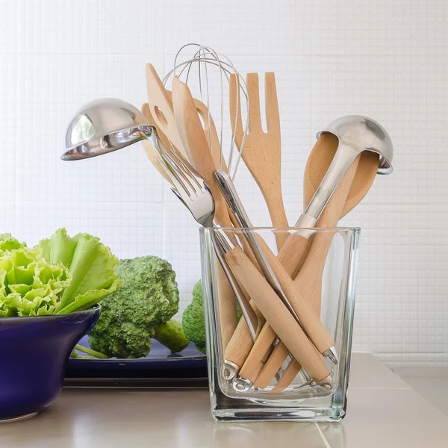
* **the dark blue plate located at (140, 369) / the wooden spoon located at (324, 239) distance:** 223 mm
* **camera depth of the wooden spoon located at (324, 239):** 669 mm
* **the glass utensil holder located at (272, 353) distance from lens:** 665 mm
* **sensor-to-dark blue plate located at (140, 369) distance:** 778 mm
* **depth reading for the spot at (201, 375):** 786 mm
* **the spot at (4, 266) compared to the spot at (168, 346), nearer:** the spot at (4, 266)
* **the wooden fork located at (260, 144) depth from viewpoint:** 724 mm
* **distance camera to the spot at (383, 163):** 735 mm
